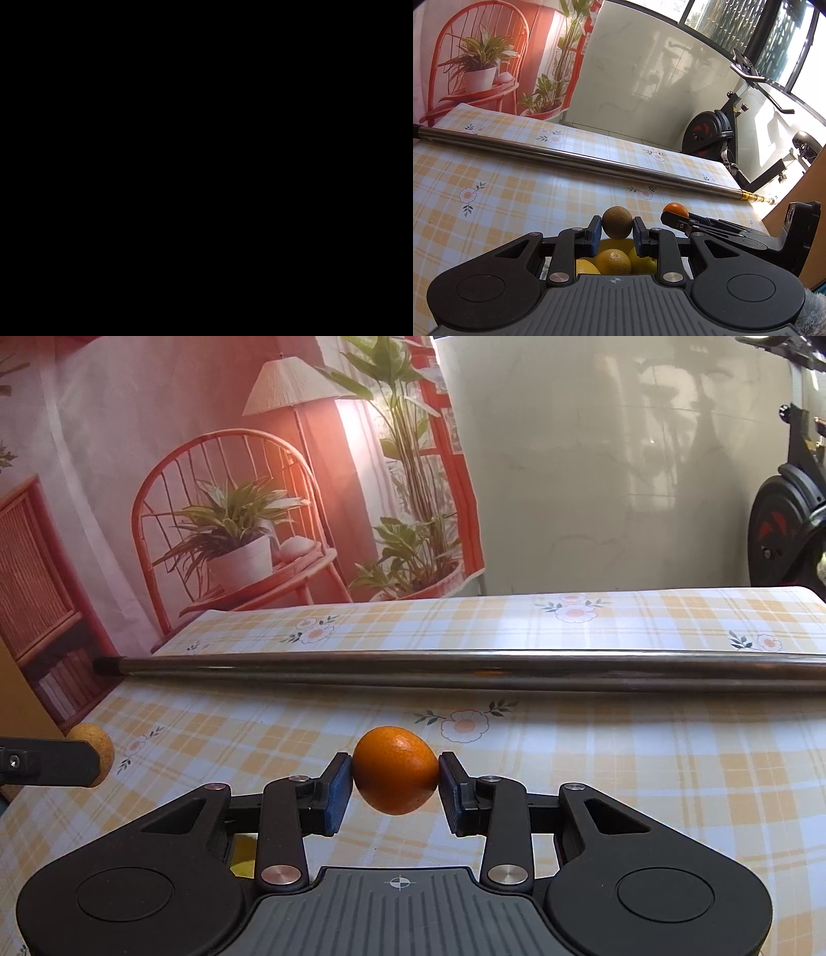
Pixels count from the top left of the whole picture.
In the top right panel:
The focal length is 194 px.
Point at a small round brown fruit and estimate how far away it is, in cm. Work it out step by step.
Location: (616, 225)
Opposite edges: (617, 206), (617, 239)
Size in pixels = 239 - 206 = 33 px
Real size ≈ 2.5 cm
Depth = focal length × real size / size in pixels = 194 × 2.5 / 33 = 14.7 cm
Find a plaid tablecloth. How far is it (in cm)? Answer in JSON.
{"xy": [516, 196], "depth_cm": 26.9}
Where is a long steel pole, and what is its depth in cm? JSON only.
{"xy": [578, 159], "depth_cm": 34.7}
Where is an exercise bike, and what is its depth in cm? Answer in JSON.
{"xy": [712, 134], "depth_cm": 117.8}
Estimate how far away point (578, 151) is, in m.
0.408
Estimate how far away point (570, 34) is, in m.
0.767
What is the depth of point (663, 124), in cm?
156.7
